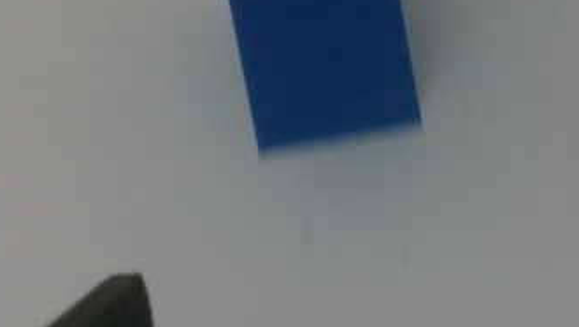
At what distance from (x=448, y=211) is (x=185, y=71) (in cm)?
10.8

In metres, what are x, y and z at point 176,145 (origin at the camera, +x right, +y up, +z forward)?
(-0.041, 0.007, 0.296)

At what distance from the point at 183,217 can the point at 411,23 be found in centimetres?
10.9

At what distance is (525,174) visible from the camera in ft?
0.919

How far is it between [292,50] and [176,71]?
0.072 meters

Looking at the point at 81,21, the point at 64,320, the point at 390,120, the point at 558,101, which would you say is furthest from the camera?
the point at 81,21

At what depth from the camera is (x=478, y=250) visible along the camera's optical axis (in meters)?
0.285

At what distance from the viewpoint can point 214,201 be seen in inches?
11.67

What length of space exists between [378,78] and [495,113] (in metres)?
0.067

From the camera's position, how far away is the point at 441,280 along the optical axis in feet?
0.946

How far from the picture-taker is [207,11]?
0.289 metres

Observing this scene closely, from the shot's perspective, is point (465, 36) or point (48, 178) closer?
point (465, 36)

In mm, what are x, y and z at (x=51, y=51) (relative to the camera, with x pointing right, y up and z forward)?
(-86, 41, 298)

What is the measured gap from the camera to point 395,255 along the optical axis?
290mm

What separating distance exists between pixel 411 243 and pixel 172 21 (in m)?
0.118

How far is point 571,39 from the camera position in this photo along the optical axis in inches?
10.73

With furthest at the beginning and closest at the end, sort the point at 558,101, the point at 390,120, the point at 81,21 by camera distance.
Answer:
1. the point at 81,21
2. the point at 558,101
3. the point at 390,120

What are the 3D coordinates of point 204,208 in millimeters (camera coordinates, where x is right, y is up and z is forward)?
(-31, -16, 297)

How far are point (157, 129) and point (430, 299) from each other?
11.8cm

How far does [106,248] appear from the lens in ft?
0.998

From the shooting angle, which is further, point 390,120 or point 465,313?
point 465,313

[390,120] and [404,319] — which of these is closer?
[390,120]

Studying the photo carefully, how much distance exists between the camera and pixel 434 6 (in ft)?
0.913
